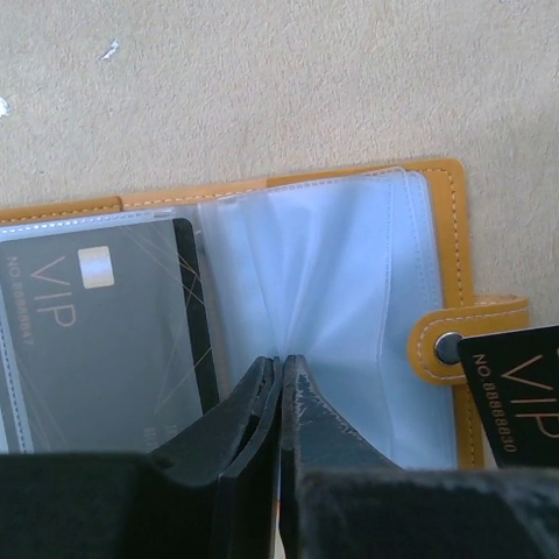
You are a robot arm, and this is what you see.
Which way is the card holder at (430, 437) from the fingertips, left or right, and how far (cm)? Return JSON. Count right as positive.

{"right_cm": 4.5}

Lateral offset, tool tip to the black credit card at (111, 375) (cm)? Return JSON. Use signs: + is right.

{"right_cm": -4.9}

